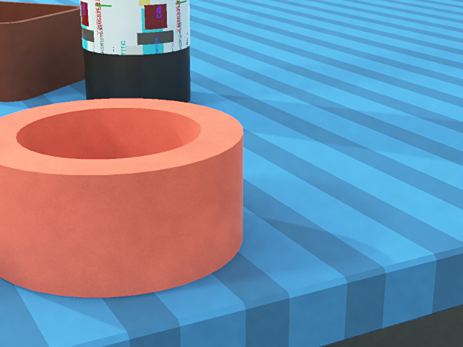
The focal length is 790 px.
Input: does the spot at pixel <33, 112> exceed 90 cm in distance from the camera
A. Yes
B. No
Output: B
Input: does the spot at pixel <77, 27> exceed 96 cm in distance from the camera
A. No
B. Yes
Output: A
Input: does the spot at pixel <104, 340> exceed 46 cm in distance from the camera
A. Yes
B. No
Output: B
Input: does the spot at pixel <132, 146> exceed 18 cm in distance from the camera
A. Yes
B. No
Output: A
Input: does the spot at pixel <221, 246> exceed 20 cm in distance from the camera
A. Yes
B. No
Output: A
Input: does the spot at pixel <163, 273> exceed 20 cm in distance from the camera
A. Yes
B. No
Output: A
